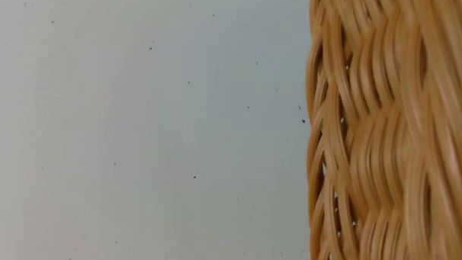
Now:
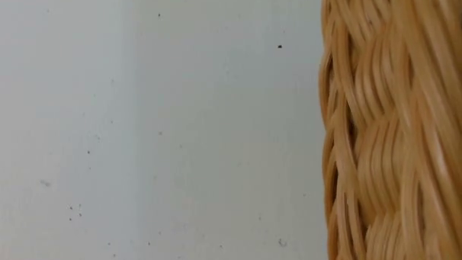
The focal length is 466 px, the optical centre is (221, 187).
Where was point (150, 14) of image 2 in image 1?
[111, 158]
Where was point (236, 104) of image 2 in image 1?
[167, 215]
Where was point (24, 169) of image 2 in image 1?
out of view
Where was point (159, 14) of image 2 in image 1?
[117, 158]
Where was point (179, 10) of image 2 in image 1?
[130, 153]
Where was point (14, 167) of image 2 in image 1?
out of view
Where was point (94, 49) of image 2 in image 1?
[74, 185]
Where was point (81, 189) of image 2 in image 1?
out of view
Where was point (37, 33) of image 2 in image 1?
[38, 179]
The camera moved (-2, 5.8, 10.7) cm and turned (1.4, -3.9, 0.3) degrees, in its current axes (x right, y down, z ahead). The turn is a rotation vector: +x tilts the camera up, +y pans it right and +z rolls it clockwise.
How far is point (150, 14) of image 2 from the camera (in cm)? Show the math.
In image 1: (111, 158)
Lens distortion: small
With the camera's turn undone = (111, 158) rotated by (-1.4, 3.9, -0.3) degrees = (144, 170)
Parallax in y = 170 - 14 = 156 px
Pixels from centre = 170 - 187 = -17 px
Depth = (focal length × move down - pixels from centre × move ahead) / parallax = (466 × 5.8 - (-17) × 10.7) / 156 = (2702.8 - (-181.9)) / 156 = 2884.7 / 156 = 18.5 cm
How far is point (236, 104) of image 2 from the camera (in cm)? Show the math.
In image 1: (167, 215)
Lens distortion: small
With the camera's turn undone = (167, 215) rotated by (-1.4, 3.9, -0.3) degrees = (199, 226)
Parallax in y = 226 - 104 = 122 px
Pixels from centre = 226 - 187 = 39 px
Depth = (focal length × move down - pixels from centre × move ahead) / parallax = (466 × 5.8 - 39 × 10.7) / 122 = (2702.8 - 417.3) / 122 = 2285.5 / 122 = 18.7 cm
